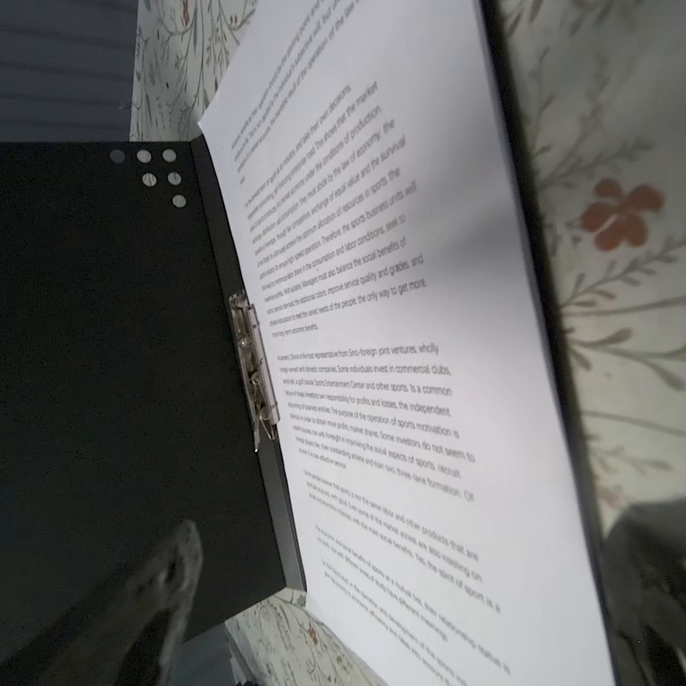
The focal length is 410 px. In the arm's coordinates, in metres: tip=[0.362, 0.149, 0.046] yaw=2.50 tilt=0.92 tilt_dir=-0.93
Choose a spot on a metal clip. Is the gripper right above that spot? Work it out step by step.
Metal clip: at (252, 360)
Spot straight below the gripper: (502, 479)
Error right in the image ≈ -0.196 m
Error up in the image ≈ -0.020 m (as if seen from straight overhead; perspective puts the point's pixel above the landing spot)
Image right, in the arm's axes = (cos(yaw), sin(yaw)) = (cos(2.50), sin(2.50)) = (-0.801, 0.598)
Image up, in the arm's axes = (-sin(yaw), cos(yaw)) = (-0.598, -0.801)
Move = error right × image right + error up × image up = -0.196 × (-0.801, 0.598) + (-0.020) × (-0.598, -0.801) = (0.169, -0.101) m
New position = tip + move = (0.362, 0.149) + (0.169, -0.101) = (0.531, 0.048) m
Distance to move = √(0.169² + (-0.101)²) = 0.197 m
Lined up (within 0.02 m)? 0.197 ≥ 0.02, so no
